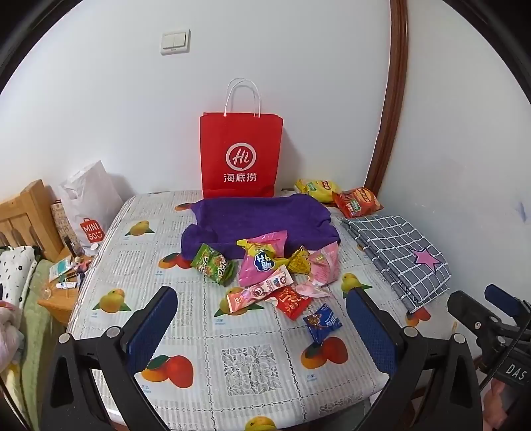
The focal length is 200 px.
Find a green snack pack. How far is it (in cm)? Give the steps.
Position in the image: (209, 261)
Opposite edges: (196, 253), (231, 276)
Size in the image = √((231 − 196)² + (276 − 253)²) = 42 px
Real size ≈ 8.1 cm
Depth = focal length × real size ÷ size in the image = 200 × 8.1 ÷ 42 = 38.6 cm
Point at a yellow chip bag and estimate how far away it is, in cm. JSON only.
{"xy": [318, 189], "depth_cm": 67.5}
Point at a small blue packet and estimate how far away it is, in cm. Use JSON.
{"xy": [321, 322], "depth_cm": 30.5}
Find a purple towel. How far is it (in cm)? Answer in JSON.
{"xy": [225, 220], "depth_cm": 54.4}
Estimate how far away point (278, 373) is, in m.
0.243
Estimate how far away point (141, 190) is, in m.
0.650
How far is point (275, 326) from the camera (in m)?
0.311
